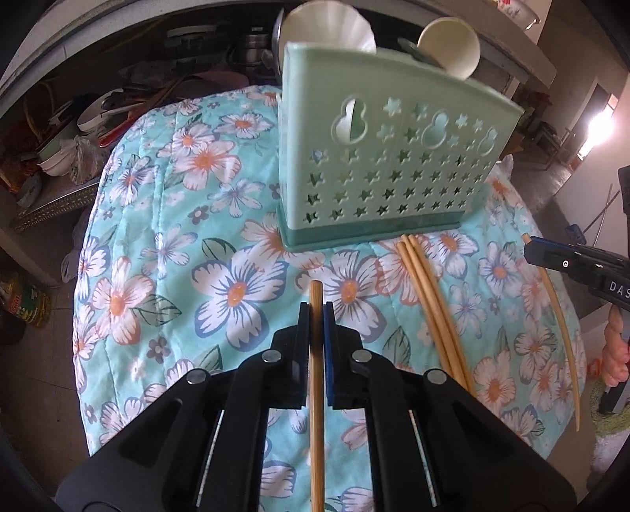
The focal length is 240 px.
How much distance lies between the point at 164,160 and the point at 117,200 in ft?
0.223

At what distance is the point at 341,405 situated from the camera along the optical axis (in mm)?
69

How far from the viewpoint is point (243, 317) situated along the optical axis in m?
0.152

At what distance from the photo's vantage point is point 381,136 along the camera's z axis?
0.403 ft

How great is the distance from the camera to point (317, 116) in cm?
10.4

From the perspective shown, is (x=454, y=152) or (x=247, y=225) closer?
(x=454, y=152)

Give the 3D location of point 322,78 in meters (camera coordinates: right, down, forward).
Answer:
(0.003, -0.076, 0.088)

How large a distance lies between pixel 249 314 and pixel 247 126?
0.211 meters

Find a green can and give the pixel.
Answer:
(23, 303)

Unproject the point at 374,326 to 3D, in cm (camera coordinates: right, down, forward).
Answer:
(4.2, 5.4, 16.4)

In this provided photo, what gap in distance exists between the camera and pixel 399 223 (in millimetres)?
198

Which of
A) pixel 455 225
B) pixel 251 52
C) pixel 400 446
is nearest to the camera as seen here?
pixel 400 446

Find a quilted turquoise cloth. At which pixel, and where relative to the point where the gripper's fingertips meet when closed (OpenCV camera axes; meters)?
(157, 275), offset (-0.118, -0.016, 0.020)

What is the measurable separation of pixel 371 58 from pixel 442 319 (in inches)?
6.97

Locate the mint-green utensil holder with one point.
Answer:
(393,177)

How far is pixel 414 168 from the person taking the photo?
0.149 metres

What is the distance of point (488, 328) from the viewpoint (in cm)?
16.9

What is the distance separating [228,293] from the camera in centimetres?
15.8

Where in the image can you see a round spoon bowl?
(449, 47)

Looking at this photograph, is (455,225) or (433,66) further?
(455,225)

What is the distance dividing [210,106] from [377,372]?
0.342 metres
